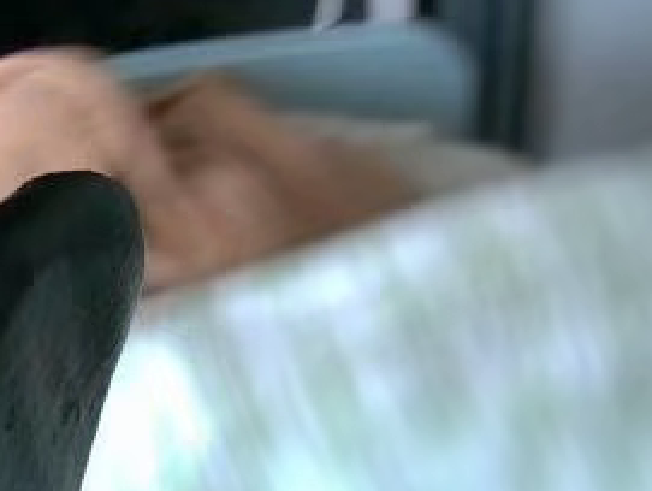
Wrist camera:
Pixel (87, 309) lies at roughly 89 mm from the camera.
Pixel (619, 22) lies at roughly 831 mm from the camera.
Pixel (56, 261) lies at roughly 80 mm from the camera.
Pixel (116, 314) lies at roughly 101 mm from the camera.
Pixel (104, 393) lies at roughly 100 mm from the camera.
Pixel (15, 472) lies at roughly 73 mm from the camera.
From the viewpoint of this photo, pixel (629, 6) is 821 mm away.
